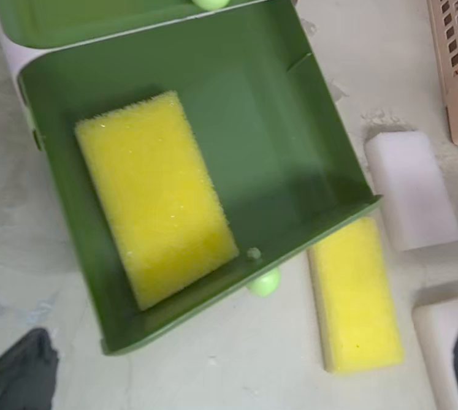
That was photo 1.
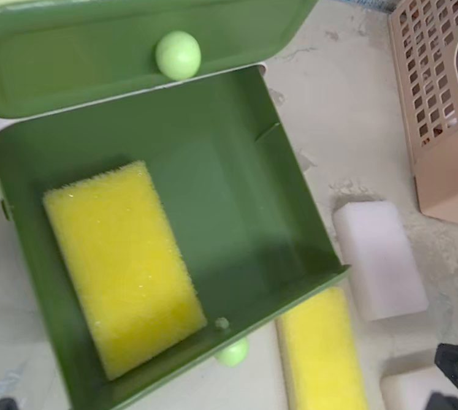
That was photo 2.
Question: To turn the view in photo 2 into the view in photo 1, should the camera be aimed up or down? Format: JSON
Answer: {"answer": "down"}

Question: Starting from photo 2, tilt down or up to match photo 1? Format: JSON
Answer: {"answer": "down"}

